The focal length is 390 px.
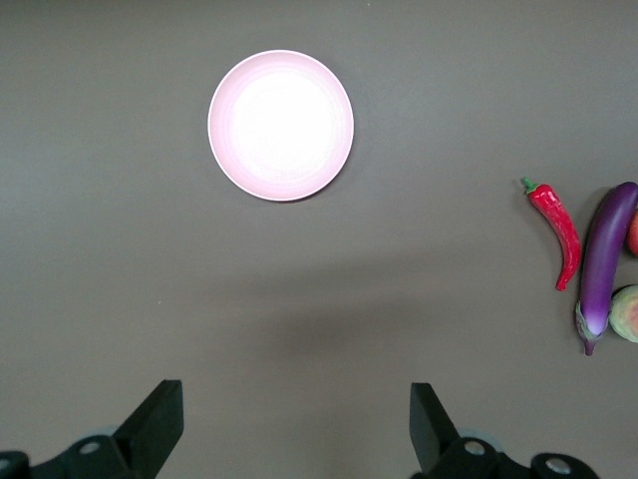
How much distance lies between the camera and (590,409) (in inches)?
23.18

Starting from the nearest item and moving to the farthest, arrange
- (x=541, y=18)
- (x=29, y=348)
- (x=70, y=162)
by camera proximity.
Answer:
(x=541, y=18)
(x=70, y=162)
(x=29, y=348)

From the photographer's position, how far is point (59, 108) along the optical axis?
0.550 meters

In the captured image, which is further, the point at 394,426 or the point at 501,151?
the point at 394,426

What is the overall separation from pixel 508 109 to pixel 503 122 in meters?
0.018

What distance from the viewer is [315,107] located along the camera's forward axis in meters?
0.528

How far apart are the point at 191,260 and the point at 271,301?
0.134 metres

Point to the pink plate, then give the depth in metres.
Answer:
(281, 126), 0.534 metres

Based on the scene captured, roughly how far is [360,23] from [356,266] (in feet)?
1.101

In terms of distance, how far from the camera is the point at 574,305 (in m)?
0.566

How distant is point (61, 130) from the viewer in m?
0.555

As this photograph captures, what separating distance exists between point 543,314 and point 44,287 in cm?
76.0

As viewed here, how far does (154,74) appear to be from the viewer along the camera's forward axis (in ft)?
1.766

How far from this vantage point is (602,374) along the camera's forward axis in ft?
1.903

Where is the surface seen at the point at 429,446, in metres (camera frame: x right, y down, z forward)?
(0.034, 0.065, 0.123)

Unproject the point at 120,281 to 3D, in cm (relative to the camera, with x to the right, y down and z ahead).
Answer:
(-30.8, 5.8, 58.6)

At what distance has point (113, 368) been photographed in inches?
23.91

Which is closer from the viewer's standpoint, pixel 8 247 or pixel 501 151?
pixel 501 151
